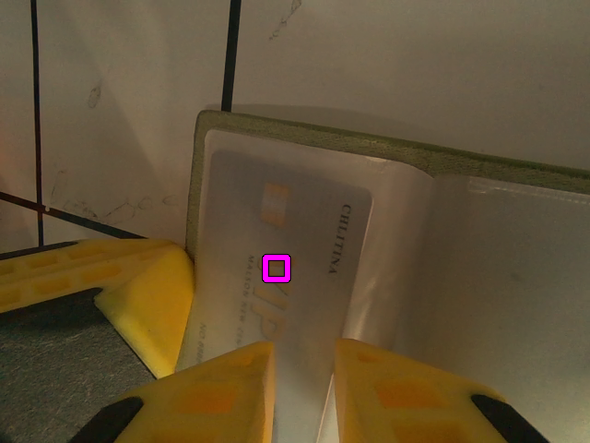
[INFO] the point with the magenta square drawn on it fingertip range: 0.024 m
